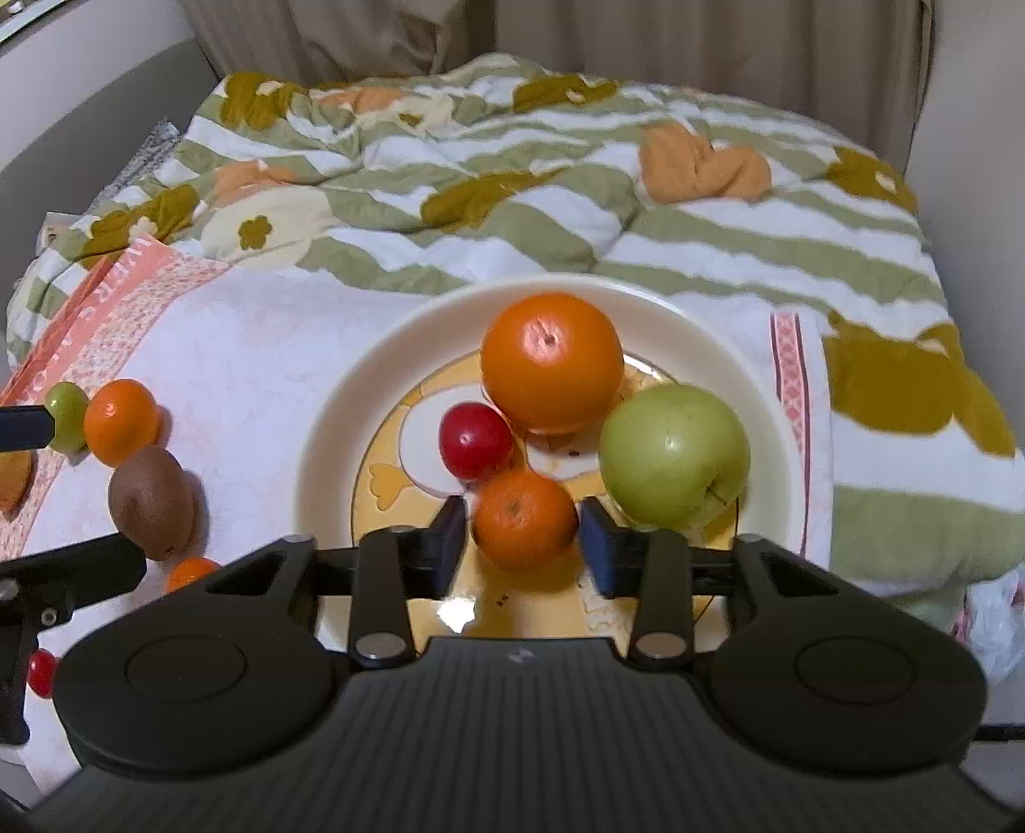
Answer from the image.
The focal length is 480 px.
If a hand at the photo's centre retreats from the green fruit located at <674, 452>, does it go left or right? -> Left
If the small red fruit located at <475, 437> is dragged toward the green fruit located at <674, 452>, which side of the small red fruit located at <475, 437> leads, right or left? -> Right
